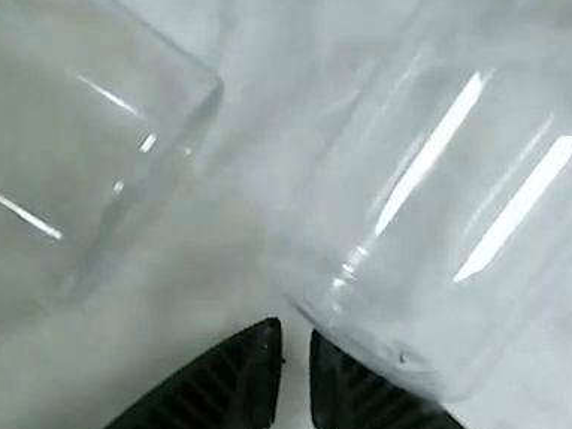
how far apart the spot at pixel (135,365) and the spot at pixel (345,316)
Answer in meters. 0.043 m
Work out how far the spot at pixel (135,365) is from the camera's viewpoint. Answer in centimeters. 13.3 cm
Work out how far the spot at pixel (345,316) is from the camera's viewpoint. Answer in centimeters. 13.6 cm
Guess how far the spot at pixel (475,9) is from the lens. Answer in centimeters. 15.3 cm
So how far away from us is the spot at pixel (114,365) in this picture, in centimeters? 13.2 cm
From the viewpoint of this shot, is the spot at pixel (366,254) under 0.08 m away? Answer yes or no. No
